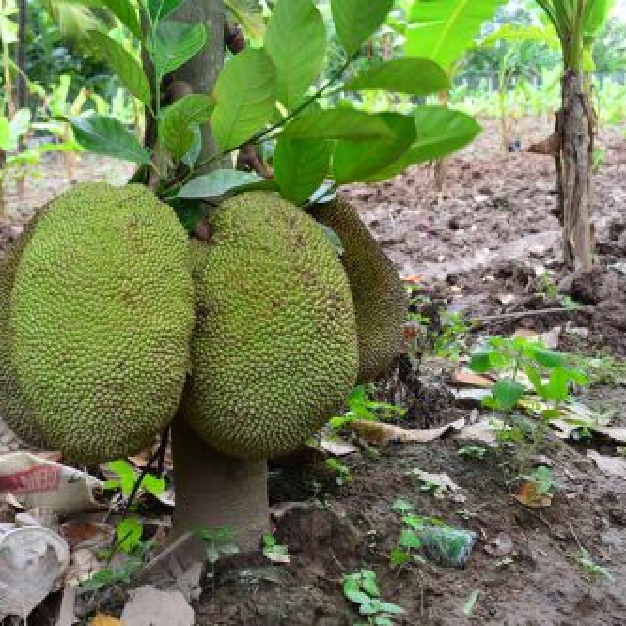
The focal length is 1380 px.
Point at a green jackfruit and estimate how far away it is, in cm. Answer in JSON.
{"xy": [94, 322], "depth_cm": 195.0}
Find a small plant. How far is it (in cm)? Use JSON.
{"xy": [532, 367], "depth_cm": 270.2}
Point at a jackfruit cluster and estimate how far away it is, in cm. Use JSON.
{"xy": [187, 324], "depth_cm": 201.4}
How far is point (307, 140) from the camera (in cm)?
213.7
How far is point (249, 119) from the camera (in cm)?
212.3
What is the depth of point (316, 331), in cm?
202.9
